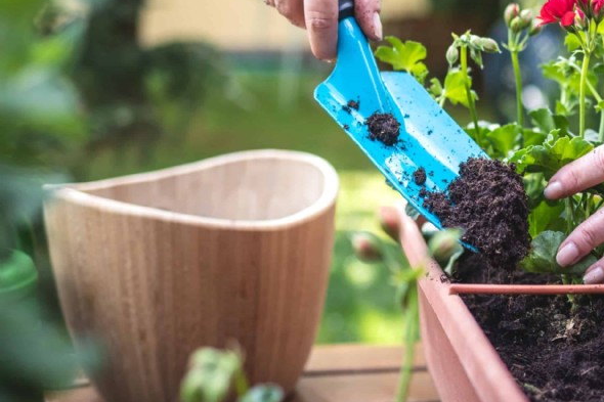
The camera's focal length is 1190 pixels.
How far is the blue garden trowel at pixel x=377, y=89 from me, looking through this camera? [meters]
0.808 m.
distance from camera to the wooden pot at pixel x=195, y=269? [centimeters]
It's about 78.5 cm away.
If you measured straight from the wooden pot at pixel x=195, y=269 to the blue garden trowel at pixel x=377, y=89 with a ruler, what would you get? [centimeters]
About 17.1 cm apart.
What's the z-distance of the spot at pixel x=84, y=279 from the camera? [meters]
It's about 0.794 m away.
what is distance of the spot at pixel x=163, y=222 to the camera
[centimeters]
Maybe 77.5 cm.
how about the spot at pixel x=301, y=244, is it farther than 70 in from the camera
nope
